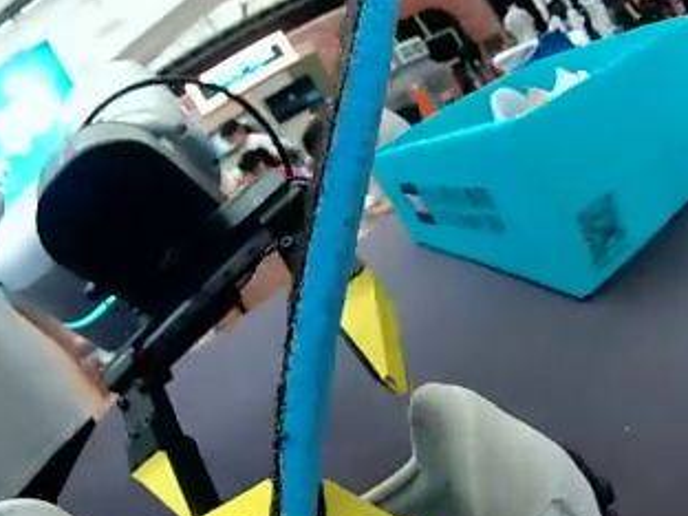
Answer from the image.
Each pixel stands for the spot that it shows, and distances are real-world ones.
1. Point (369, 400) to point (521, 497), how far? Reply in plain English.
The distance separating point (369, 400) and point (521, 497) is roughly 26.6 cm.
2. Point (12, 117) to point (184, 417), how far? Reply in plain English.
The distance separating point (12, 117) and point (184, 417) is roughly 126.5 cm.
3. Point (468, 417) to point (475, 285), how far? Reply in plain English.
The distance separating point (468, 417) and point (475, 285) is roughly 33.7 cm.
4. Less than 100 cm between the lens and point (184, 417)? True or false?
true
